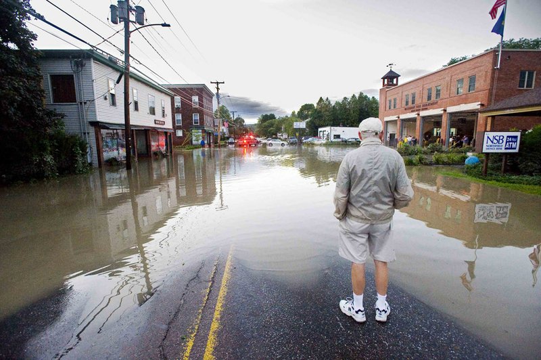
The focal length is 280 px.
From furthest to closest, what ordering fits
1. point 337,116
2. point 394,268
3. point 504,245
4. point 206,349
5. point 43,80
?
point 337,116, point 43,80, point 504,245, point 394,268, point 206,349

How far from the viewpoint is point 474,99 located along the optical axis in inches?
1036

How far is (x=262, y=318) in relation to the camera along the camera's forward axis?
3.04 metres

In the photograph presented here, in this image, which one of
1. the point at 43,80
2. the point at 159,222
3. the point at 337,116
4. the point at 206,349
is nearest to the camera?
the point at 206,349

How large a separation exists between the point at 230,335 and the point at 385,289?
1.65 meters

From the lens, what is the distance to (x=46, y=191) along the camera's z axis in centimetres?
1014

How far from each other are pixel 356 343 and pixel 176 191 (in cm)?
905

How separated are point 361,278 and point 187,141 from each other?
45767 mm

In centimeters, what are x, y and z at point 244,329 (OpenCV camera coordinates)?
(-26, 152, 285)

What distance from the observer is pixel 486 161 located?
38.9ft

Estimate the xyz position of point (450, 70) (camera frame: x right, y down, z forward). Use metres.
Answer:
(19.01, -11.63, 29.69)

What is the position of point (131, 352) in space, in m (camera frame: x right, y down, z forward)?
(-1.26, 1.57, 2.55)

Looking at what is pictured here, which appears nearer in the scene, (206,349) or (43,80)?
(206,349)

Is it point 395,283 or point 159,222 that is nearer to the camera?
point 395,283

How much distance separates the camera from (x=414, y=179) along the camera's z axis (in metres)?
12.3

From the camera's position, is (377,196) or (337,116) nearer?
(377,196)

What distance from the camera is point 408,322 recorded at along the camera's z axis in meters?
2.95

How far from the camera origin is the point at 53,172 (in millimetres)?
12922

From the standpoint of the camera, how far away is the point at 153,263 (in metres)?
4.49

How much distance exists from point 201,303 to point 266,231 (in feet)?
8.91

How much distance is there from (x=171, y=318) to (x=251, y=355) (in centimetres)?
104

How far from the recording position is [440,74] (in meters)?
31.2

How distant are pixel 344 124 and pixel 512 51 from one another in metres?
54.2
